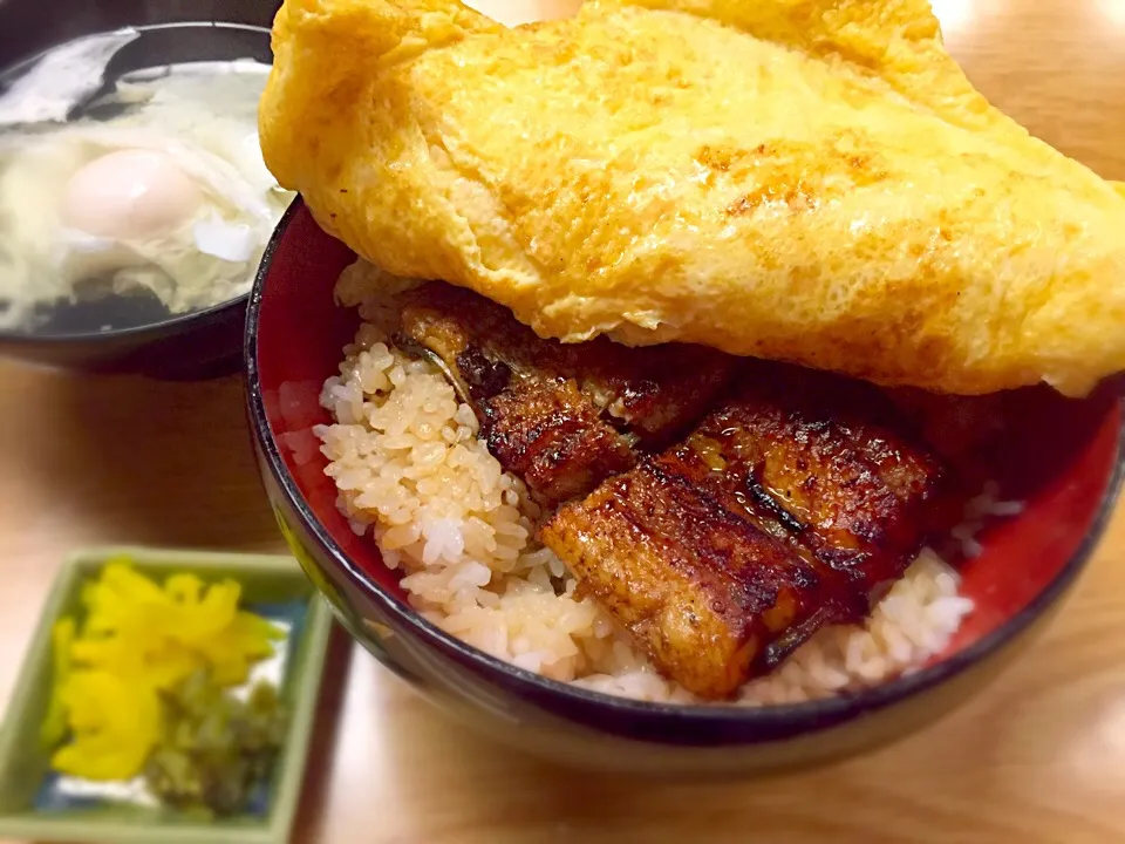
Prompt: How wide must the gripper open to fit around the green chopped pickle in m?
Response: Approximately 0.026 meters

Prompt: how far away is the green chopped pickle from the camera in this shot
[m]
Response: Approximately 0.294 meters

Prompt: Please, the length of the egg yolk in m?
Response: Approximately 0.033 meters

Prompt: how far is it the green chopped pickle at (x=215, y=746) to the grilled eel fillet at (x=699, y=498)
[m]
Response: Approximately 0.107 meters

